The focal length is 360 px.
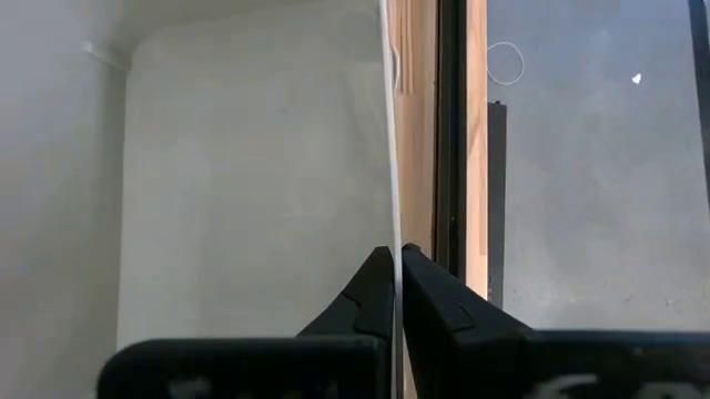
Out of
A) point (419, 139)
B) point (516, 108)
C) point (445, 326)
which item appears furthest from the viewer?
point (516, 108)

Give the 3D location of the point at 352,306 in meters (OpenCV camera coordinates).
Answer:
(-0.002, 0.020, 0.068)

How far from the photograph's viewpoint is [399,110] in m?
0.291

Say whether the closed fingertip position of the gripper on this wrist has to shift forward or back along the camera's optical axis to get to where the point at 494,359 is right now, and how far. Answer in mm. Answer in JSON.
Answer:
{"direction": "back", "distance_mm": 63}

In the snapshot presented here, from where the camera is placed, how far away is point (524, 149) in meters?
1.065

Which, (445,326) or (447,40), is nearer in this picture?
(445,326)

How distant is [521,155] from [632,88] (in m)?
0.595

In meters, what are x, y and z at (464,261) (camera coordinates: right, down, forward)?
(0.076, 0.044, 0.264)

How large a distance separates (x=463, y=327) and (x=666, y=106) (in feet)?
5.604

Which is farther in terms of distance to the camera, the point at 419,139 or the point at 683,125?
the point at 683,125

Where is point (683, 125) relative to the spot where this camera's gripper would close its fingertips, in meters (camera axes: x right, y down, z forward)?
(1.176, -0.295, 1.199)

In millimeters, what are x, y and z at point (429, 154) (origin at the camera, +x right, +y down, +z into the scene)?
(56, -37, 290)

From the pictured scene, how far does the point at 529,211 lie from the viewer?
3.433 ft

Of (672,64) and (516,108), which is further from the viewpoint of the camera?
(672,64)

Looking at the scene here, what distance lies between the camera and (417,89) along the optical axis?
0.980 ft

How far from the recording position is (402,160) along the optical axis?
11.25 inches

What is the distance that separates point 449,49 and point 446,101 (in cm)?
4.6

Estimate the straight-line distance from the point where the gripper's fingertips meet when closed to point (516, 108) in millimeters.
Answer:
1117

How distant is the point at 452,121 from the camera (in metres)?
0.292

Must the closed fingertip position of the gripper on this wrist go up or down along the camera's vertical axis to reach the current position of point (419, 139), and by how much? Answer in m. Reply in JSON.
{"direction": "up", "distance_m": 0.068}

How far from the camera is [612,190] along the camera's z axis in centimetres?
115.1

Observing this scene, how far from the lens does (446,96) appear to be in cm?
29.6

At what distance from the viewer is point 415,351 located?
8.3 cm

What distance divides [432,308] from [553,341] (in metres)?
0.035

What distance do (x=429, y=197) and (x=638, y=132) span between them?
4.451 ft

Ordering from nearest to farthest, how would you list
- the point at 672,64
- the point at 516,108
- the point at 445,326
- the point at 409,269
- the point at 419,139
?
the point at 445,326 < the point at 409,269 < the point at 419,139 < the point at 516,108 < the point at 672,64

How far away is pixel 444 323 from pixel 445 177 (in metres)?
0.230
